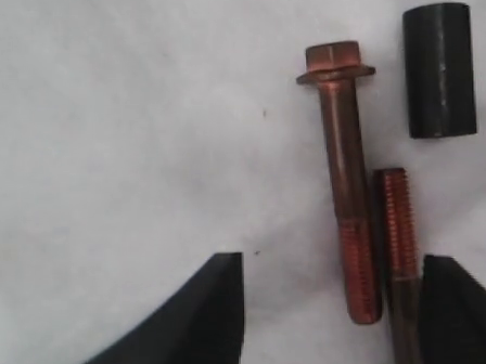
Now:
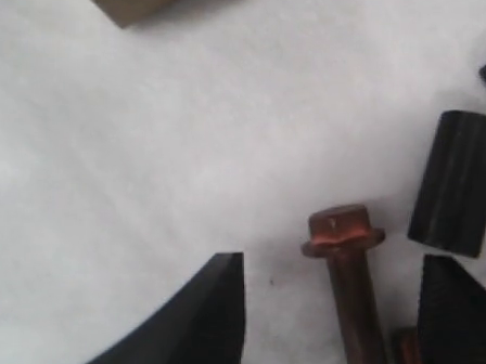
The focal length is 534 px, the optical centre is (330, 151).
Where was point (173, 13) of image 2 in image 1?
out of view
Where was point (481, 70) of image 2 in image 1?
out of view
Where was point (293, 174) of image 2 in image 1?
[288, 14]
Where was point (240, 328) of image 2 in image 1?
on the gripper
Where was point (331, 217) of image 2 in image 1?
[328, 45]
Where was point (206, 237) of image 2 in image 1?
[202, 66]
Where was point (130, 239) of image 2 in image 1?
[128, 61]
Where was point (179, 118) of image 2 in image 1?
out of view
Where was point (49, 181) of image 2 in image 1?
out of view
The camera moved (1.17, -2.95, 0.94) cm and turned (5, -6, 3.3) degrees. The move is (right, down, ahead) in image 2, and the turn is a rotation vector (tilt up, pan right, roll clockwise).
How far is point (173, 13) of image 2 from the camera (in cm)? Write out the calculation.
Match in image 1: out of view, so can't triangulate
Depth ≈ 13.5 cm
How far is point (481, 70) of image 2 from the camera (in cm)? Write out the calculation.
Match in image 1: out of view, so can't triangulate
Depth ≈ 13.2 cm
